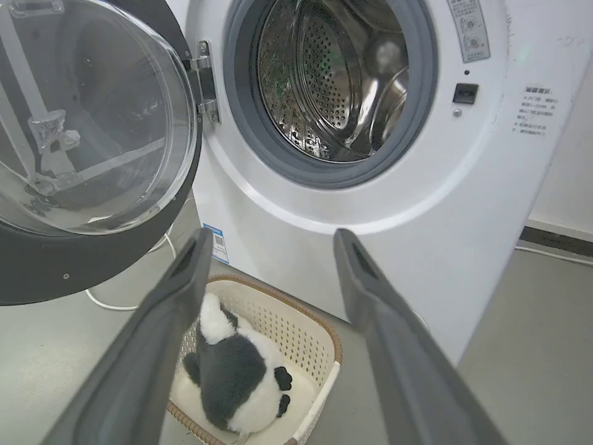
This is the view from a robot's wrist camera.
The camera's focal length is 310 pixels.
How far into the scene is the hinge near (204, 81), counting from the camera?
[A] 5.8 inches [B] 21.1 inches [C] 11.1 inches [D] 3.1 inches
[B] 21.1 inches
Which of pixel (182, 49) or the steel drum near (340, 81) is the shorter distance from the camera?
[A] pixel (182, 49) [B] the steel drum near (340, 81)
[A] pixel (182, 49)
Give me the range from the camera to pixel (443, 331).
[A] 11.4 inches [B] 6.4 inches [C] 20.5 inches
[C] 20.5 inches
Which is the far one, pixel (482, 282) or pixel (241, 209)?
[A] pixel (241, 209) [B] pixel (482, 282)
[A] pixel (241, 209)
